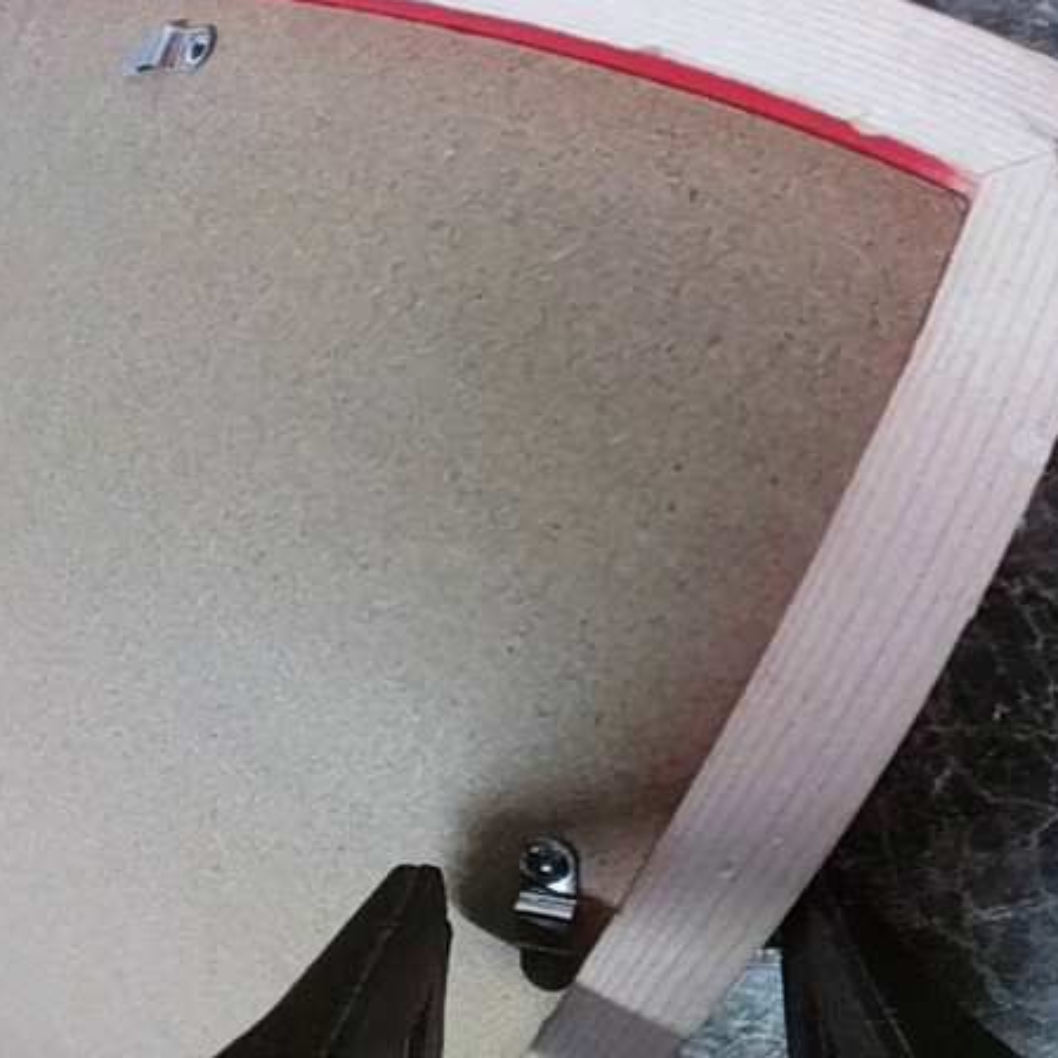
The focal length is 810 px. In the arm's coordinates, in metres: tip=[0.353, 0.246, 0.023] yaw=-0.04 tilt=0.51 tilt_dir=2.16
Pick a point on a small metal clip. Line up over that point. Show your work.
Small metal clip: pixel (178, 48)
Going straight down, the gripper lands at: (614, 903)
Error right in the image ≈ -0.074 m
Error up in the image ≈ 0.125 m
Image right, in the arm's axes = (cos(yaw), sin(yaw)) = (cos(-0.04), sin(-0.04)) = (0.999, -0.040)
Image up, in the arm's axes = (-sin(yaw), cos(yaw)) = (0.040, 0.999)
Move = error right × image right + error up × image up = -0.074 × (0.999, -0.040) + 0.125 × (0.040, 0.999) = (-0.069, 0.128) m
Target = tip + move = (0.353, 0.246) + (-0.069, 0.128) = (0.284, 0.374) m
Length of the move = √((-0.069)² + 0.128²) = 0.145 m
Lined up before the move (within 0.02 m)? 0.145 ≥ 0.02, so no
